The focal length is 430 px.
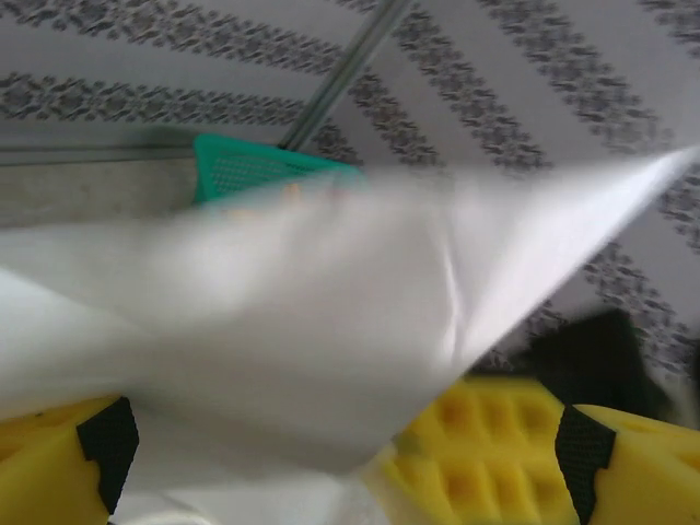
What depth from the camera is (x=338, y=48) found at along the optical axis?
78.7 cm

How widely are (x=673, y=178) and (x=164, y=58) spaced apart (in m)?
0.71

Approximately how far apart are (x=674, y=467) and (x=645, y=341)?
69.3 cm

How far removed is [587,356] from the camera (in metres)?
0.15

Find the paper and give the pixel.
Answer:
[329,307]

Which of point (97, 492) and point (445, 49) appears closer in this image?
point (97, 492)

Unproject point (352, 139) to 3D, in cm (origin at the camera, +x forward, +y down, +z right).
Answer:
(87.4, -25.7, 2.0)

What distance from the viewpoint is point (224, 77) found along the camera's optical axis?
0.69 metres

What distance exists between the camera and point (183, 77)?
639mm

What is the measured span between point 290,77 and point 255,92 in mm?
72

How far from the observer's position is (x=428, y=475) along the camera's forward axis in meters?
0.12

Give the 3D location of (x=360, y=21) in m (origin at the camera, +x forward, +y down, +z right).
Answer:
(0.753, -0.431, 0.031)

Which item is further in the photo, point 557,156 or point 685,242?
point 557,156

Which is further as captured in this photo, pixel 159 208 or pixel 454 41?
pixel 454 41

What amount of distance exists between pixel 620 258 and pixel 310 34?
1.978 ft

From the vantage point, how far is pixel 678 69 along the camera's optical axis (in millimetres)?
546

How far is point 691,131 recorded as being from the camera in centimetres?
55.2

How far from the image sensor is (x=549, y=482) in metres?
0.12
